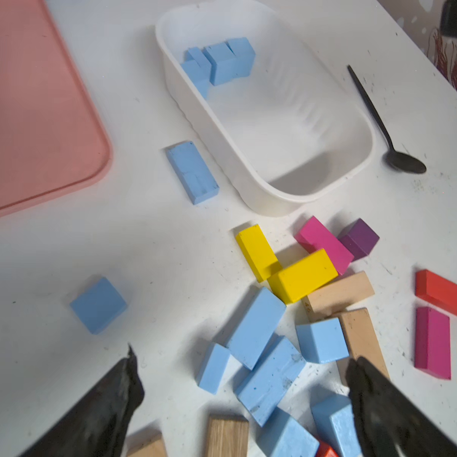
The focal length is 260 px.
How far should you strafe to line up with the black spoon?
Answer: Right 22.2 cm
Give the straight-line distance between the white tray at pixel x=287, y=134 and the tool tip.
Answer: 29.2 cm
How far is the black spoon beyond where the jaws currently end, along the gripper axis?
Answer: 28.3 cm
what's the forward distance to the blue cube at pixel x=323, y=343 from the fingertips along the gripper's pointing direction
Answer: 8.8 cm
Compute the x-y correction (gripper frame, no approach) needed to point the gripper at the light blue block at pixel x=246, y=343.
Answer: Right 0.5 cm, down 9.5 cm
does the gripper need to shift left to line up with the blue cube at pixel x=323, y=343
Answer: No
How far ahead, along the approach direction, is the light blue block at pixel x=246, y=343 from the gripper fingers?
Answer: 8.8 cm
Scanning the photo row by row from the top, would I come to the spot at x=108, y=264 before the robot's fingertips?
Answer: Yes
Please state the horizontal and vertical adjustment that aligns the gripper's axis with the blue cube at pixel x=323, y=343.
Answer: Right 6.9 cm, down 9.5 cm
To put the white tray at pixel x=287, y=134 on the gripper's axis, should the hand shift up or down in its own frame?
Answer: Up
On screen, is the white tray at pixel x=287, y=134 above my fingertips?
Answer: Yes
